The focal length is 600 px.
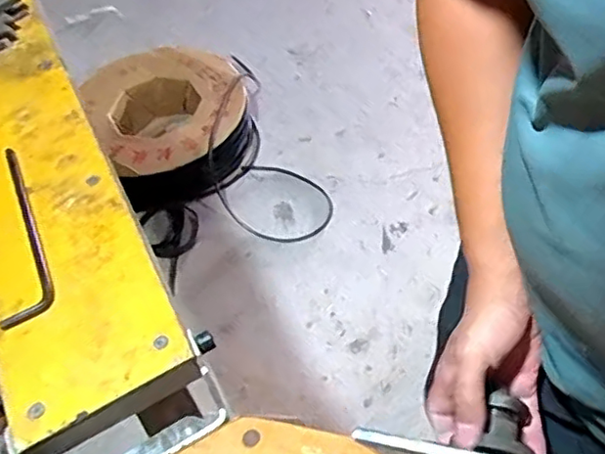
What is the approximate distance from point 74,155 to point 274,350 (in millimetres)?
918

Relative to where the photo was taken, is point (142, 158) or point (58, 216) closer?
point (58, 216)

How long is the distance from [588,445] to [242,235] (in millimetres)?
1196

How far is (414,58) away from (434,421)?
1582 millimetres

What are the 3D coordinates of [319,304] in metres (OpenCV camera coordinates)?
(0.046, 0.186, 1.463)

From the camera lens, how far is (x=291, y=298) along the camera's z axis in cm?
148.3

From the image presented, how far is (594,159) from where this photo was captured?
9.32 inches

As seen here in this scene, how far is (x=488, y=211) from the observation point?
0.426m

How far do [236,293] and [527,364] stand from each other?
1.106 meters

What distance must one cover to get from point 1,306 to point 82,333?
0.234ft

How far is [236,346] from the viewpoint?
142.5 centimetres

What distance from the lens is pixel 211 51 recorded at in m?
1.916

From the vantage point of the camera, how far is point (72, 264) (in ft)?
1.628

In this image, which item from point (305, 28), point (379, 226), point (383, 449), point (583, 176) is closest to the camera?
point (583, 176)

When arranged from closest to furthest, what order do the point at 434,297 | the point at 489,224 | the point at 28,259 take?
the point at 489,224 → the point at 28,259 → the point at 434,297

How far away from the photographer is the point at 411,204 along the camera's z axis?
5.152ft

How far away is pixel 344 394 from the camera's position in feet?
4.342

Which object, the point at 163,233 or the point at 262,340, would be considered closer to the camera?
the point at 262,340

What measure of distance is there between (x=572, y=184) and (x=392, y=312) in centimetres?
117.9

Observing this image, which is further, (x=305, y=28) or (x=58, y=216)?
(x=305, y=28)

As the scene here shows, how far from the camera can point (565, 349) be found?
0.386m

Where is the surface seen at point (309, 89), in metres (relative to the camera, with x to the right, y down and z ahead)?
(0.027, -0.429, 1.867)

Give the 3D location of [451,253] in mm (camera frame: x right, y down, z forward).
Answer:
(371, 67, 1452)
